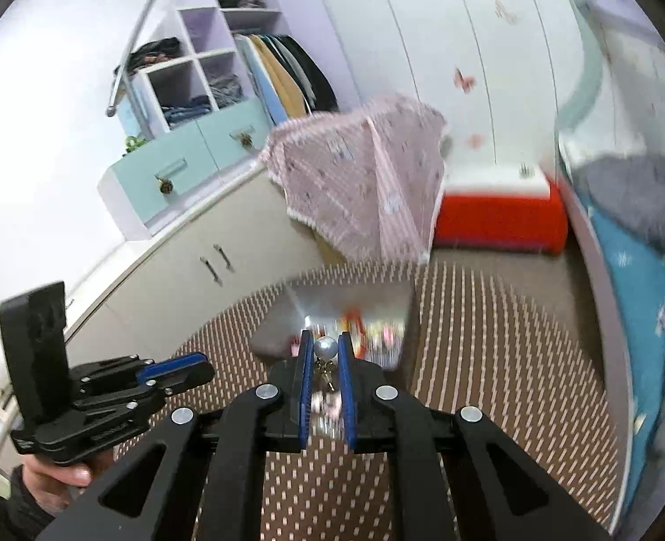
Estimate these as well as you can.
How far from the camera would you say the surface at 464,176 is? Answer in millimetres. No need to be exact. 1248 mm
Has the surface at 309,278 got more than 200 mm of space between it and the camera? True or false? true
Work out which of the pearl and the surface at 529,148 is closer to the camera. the pearl
